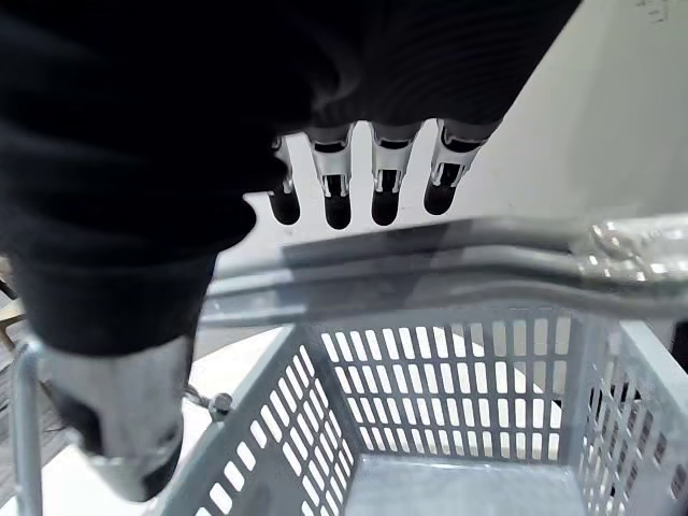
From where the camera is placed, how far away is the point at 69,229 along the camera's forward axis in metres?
0.054

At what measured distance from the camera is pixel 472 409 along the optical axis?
0.311m

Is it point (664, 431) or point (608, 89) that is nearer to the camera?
point (664, 431)

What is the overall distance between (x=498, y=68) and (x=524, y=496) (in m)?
0.357

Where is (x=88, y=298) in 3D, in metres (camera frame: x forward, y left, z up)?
(0.063, 0.048, -0.005)

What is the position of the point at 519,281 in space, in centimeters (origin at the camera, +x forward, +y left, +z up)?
(12.5, -7.1, -0.4)

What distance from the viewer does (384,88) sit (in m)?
0.071

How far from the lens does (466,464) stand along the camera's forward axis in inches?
12.96

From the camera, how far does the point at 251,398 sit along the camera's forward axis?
0.235 metres

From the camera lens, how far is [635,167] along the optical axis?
1.677ft

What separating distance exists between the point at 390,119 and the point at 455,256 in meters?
0.070

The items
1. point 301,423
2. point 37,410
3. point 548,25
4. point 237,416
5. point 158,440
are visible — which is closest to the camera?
point 548,25

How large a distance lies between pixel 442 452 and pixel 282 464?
0.578 ft

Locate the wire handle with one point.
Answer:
(452, 269)

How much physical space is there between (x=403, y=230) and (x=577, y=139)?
1.798 feet

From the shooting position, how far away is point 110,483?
0.108 meters

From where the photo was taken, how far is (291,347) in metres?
0.286

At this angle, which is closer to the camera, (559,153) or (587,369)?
(587,369)
